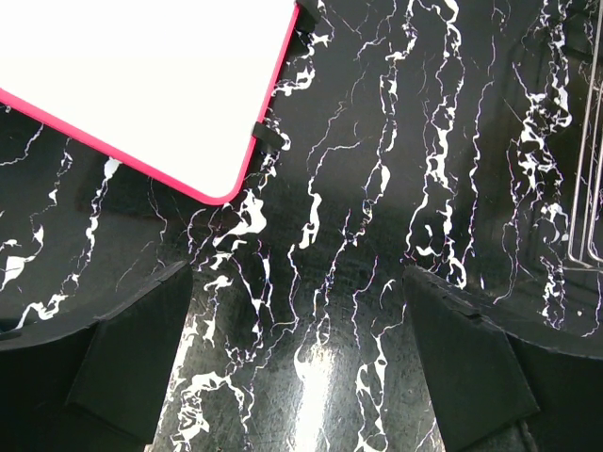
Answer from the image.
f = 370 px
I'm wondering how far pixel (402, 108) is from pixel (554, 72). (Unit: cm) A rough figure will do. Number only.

20

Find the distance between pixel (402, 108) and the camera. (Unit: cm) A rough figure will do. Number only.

37

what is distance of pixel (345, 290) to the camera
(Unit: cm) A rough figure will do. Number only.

32

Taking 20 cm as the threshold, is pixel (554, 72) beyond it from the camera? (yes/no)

yes

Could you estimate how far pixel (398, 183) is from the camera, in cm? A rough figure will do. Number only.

35

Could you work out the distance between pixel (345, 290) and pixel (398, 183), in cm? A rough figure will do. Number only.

12

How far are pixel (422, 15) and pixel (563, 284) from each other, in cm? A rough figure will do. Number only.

32

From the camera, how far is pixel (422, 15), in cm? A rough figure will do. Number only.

40

